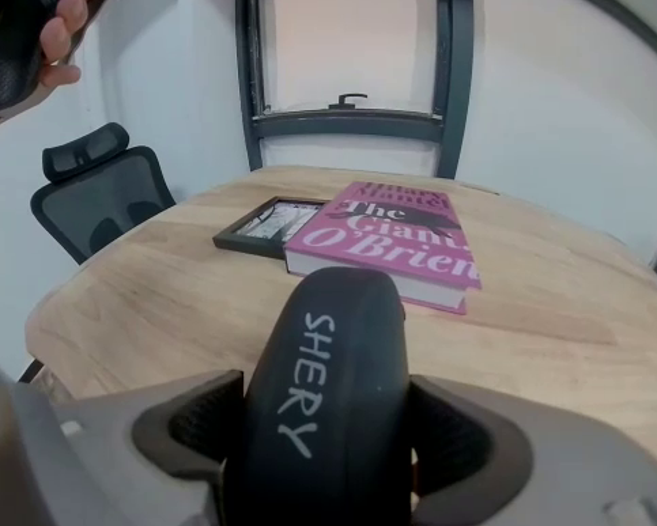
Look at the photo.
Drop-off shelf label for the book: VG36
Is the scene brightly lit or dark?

Bright

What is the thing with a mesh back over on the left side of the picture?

It is a black office chair with a headrest.

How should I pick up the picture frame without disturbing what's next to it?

Hold the book steady, since it seems to rest against or over the frame's edge, and lift the frame gently by its free side.

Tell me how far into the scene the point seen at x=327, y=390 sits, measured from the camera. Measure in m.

0.070 meters

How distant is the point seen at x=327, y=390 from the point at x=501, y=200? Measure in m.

0.617 meters

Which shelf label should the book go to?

The book should go to the shelf labelled VG36.

